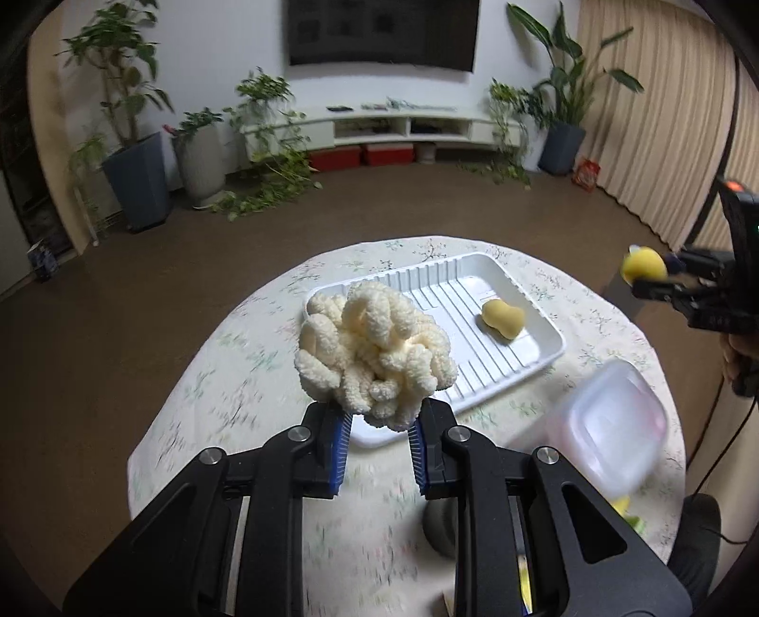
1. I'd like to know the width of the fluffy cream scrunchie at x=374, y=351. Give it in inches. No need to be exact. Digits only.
2
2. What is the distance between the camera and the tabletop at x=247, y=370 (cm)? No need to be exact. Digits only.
30
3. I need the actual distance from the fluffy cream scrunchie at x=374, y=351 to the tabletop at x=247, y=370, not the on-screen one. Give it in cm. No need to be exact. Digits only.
26
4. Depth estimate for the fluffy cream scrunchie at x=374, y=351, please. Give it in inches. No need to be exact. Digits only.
4
